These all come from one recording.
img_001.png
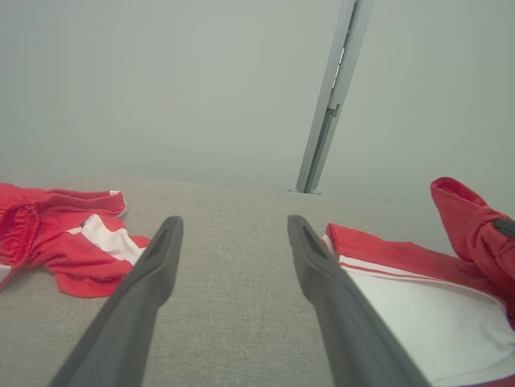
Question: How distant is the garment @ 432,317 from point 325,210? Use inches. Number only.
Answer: 8.7

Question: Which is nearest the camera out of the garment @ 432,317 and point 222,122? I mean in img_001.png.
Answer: garment @ 432,317

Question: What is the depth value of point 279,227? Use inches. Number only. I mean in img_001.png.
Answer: 14.2

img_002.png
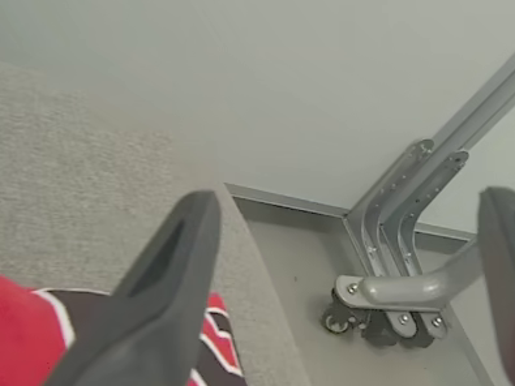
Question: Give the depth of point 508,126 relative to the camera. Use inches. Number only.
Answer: 28.9

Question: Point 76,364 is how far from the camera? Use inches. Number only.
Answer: 3.1

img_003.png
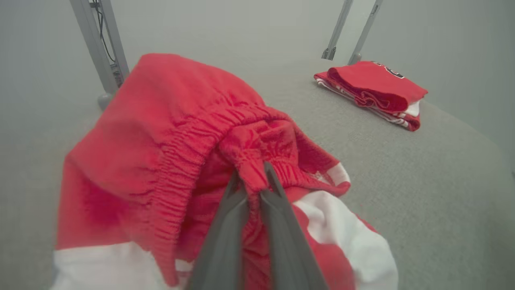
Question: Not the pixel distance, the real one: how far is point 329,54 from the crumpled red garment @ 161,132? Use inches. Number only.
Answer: 42.8

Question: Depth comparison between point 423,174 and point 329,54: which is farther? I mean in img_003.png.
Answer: point 329,54

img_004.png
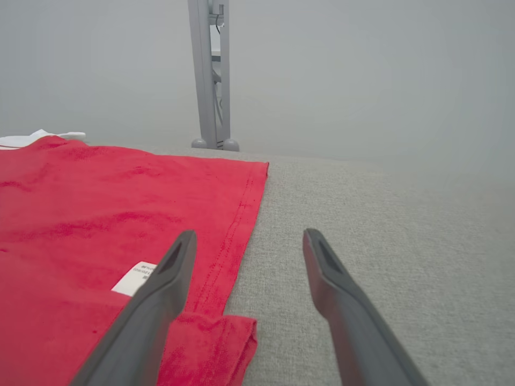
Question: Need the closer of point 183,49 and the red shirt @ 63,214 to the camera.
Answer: red shirt @ 63,214

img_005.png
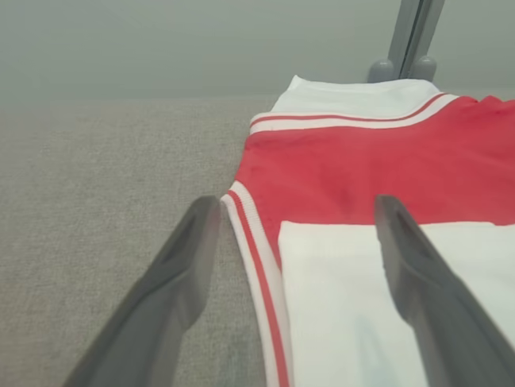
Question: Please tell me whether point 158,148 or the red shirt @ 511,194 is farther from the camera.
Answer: point 158,148

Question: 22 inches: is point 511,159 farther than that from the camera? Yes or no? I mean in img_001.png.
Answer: yes

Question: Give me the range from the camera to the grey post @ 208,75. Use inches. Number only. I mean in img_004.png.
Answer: 22.1

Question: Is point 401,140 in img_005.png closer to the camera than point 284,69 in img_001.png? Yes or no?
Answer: yes

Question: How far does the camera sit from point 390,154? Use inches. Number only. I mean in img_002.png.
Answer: 29.8

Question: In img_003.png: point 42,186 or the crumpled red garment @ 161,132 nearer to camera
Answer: crumpled red garment @ 161,132

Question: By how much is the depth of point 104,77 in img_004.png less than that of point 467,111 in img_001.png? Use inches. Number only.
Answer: 7.1

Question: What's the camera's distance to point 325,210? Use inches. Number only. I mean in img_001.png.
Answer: 17.2

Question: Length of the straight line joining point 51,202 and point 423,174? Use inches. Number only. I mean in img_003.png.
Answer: 16.2

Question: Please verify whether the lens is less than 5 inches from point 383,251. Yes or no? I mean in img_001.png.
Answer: no

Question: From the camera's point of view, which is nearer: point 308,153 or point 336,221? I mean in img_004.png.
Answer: point 336,221

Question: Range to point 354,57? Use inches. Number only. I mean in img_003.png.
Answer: 37.6

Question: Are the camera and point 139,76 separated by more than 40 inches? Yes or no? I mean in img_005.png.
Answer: no

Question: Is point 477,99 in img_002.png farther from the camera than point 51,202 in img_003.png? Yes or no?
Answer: yes

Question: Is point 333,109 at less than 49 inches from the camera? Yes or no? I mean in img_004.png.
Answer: yes

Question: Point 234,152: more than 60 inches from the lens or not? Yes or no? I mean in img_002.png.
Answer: no

